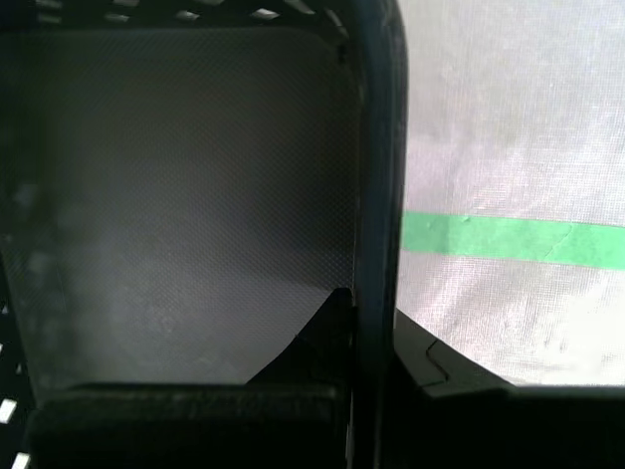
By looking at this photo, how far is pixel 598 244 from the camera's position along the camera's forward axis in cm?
16.6

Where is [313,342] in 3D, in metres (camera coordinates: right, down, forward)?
(0.000, 0.020, 0.072)

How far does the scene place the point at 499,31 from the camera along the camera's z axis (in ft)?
0.526

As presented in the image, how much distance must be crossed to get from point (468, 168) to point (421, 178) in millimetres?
21

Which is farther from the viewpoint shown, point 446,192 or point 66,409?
point 446,192

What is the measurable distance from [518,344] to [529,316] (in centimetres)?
1.5

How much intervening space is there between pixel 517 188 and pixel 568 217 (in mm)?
26

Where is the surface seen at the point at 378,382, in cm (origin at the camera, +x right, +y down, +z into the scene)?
(1.3, 2.9, 7.3)

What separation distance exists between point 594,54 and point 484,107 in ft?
0.151

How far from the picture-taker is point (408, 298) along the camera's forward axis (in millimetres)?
189

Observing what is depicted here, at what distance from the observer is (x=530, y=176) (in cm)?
16.8

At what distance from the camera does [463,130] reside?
170 mm

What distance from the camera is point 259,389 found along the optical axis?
0.034 meters

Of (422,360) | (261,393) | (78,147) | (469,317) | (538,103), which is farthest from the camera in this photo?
(469,317)

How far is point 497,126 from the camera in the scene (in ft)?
0.548

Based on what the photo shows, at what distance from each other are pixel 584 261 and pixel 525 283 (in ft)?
0.087

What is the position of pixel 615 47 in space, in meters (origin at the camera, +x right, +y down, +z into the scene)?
(0.123, -0.076, 0.152)

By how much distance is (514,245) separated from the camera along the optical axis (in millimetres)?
174

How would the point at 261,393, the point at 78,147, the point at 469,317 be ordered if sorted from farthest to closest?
the point at 469,317, the point at 78,147, the point at 261,393

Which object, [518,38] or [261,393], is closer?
[261,393]

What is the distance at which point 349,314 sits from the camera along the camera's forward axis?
0.284 ft

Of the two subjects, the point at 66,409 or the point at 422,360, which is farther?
the point at 422,360

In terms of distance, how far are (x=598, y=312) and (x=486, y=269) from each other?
5.3 centimetres
